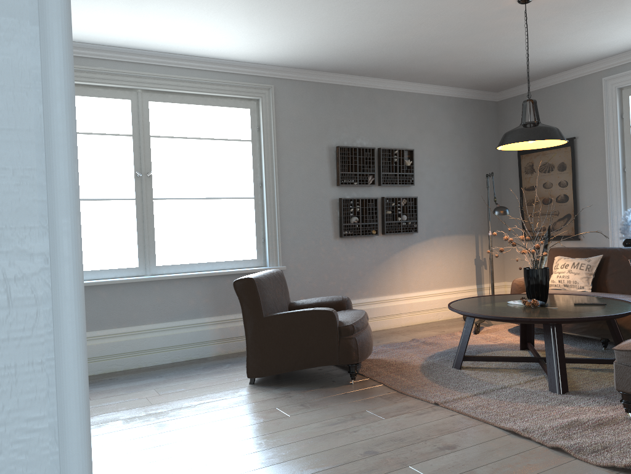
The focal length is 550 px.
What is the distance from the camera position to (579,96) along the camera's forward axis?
5.97 m

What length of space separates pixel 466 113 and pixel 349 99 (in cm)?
170

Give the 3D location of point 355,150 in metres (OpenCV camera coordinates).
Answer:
(0.42, -0.89, 5.84)

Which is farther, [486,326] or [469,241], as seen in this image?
[469,241]

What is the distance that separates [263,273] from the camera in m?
4.26

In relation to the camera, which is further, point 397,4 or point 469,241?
point 469,241

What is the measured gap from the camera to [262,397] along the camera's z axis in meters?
3.68

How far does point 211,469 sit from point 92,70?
3459mm

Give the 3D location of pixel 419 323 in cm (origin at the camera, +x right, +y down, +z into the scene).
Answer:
(119, 102, 622)

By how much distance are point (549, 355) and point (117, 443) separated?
2676 mm

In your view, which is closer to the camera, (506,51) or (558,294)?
(558,294)

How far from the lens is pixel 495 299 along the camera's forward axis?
14.5 ft

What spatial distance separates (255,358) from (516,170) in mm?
4366

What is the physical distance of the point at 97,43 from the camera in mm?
4526

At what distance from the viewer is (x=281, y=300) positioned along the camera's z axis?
4.37 m

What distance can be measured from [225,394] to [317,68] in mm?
3318

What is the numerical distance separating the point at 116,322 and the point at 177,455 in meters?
2.17

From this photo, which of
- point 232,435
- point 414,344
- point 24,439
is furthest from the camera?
point 414,344

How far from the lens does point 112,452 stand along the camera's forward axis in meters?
2.85

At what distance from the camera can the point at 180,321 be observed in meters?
4.92

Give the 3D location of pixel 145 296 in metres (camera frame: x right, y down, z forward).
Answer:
(-1.49, 0.55, 4.78)

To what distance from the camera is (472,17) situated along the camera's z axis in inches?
171

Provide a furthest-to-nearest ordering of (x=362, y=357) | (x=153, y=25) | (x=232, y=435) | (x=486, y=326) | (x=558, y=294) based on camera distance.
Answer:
(x=486, y=326) → (x=558, y=294) → (x=153, y=25) → (x=362, y=357) → (x=232, y=435)
